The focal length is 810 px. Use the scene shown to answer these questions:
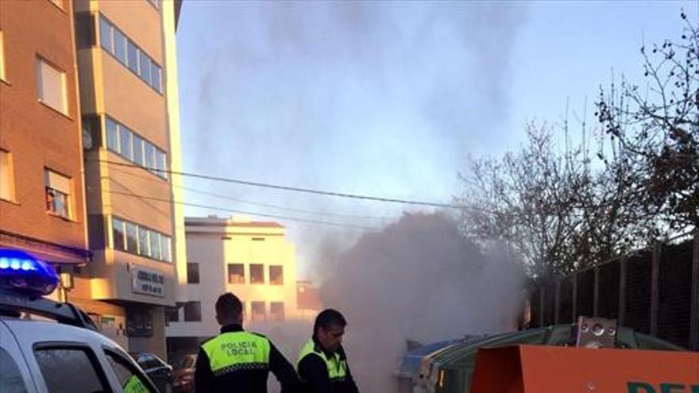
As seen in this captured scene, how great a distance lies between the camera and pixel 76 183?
68.1ft

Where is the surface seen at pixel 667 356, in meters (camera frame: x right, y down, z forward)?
(1.13, 0.57, 2.89)

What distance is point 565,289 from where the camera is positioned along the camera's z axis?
45.3ft

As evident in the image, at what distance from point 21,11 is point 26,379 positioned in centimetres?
1772

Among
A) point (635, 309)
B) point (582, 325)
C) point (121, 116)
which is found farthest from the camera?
point (121, 116)

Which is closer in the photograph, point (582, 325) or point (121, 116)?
point (582, 325)

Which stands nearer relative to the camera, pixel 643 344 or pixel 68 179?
pixel 643 344

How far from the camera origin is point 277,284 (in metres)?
60.5

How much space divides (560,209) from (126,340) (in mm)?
14644

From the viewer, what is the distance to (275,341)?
29.7m

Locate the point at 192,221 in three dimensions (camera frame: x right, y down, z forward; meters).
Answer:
(-11.18, 1.75, 58.03)

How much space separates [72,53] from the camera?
21266mm

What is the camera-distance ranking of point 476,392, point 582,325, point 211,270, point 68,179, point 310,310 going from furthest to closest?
point 211,270, point 310,310, point 68,179, point 582,325, point 476,392

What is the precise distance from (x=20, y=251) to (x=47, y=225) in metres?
16.3

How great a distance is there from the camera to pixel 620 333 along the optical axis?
5430 millimetres

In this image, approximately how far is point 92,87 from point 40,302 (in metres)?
21.1

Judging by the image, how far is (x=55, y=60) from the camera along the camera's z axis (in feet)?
66.0

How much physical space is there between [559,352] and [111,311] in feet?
74.4

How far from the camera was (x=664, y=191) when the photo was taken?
1001cm

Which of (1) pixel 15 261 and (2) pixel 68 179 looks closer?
(1) pixel 15 261

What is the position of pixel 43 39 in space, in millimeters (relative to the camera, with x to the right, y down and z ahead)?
(-7368, -3784, 19594)

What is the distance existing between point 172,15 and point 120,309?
44.4 feet

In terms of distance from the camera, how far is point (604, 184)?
49.6ft
